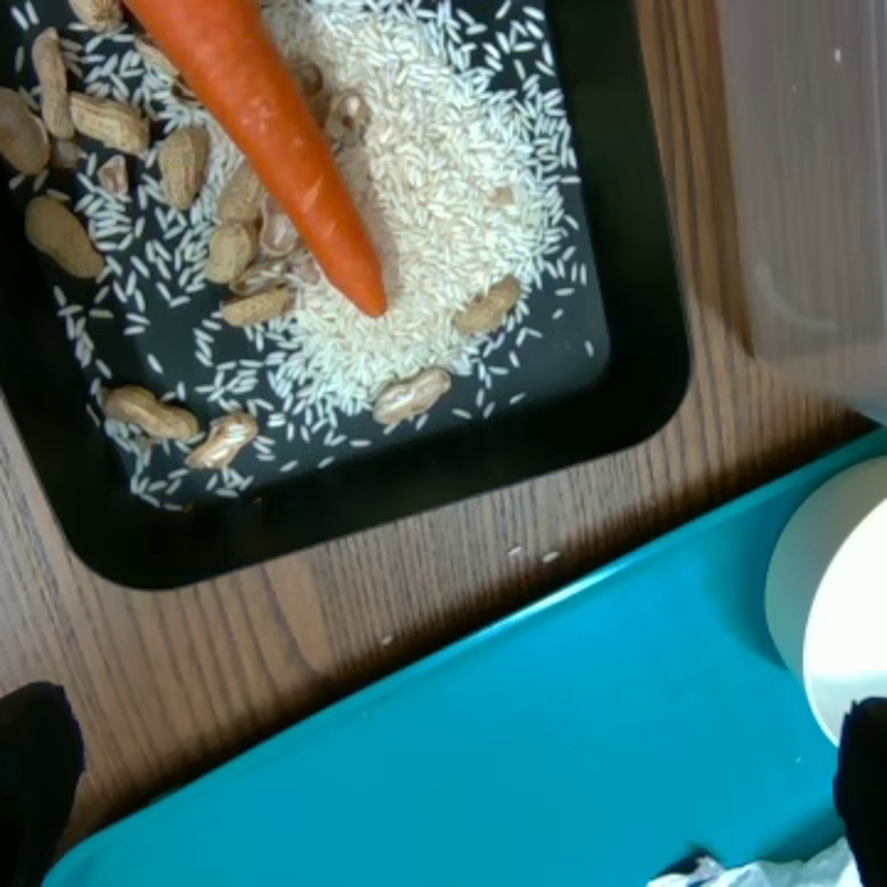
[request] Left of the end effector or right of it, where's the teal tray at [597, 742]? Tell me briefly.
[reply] Looks like right.
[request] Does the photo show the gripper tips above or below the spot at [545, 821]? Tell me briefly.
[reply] In the photo, the gripper tips are above the spot at [545, 821].
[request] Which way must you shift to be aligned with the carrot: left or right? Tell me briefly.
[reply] Hmm, left.
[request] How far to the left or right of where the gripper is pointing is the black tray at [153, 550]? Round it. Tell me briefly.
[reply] That's 4 in to the left.
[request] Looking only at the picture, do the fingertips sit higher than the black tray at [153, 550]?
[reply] No.
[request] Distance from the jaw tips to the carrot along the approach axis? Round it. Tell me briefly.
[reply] That'd be 6 in.
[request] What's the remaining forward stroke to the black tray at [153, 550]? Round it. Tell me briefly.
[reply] 5 in from the fingertips.
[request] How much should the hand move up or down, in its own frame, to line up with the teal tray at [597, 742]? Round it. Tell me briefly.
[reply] 7 in down in the tool frame.
